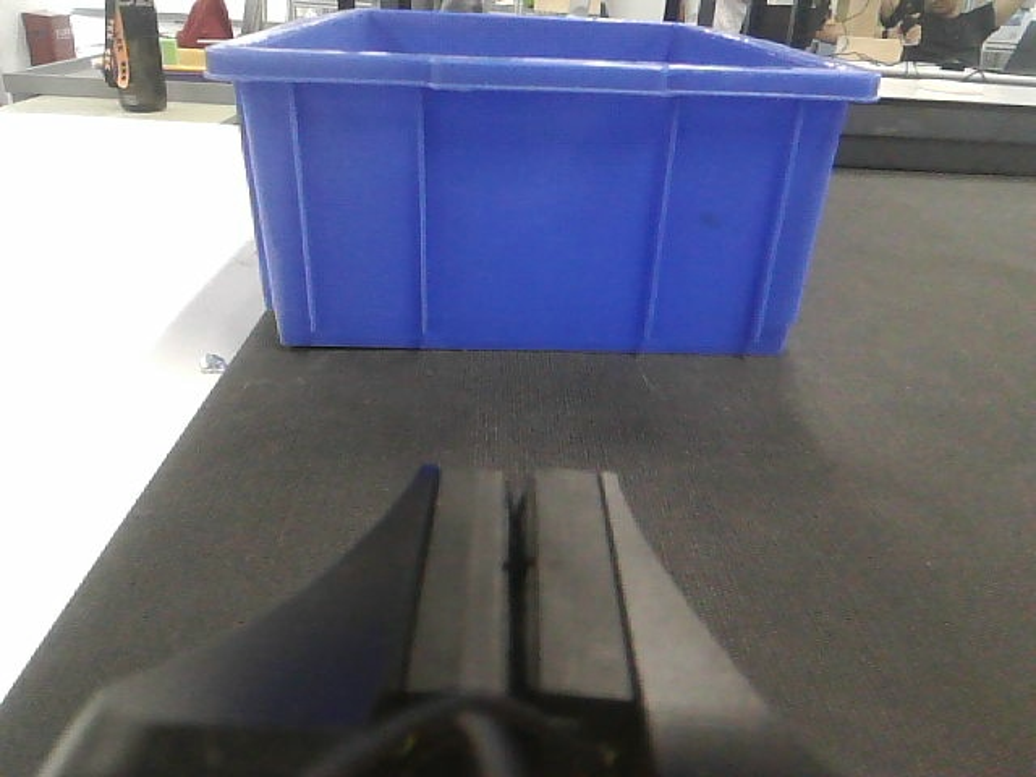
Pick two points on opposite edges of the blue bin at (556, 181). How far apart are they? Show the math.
Real size ≈ 32.3 cm
Edge pixels: (246, 176), (827, 187)
Size in pixels = √((827 − 246)² + (187 − 176)²) = 581 px
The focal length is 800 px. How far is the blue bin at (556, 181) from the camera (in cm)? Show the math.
Distance = focal length × real size / size in pixels = 800 × 32.3 / 581 = 44.5 cm
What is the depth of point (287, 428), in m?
0.402
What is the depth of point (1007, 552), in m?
0.338
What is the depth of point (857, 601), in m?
0.307
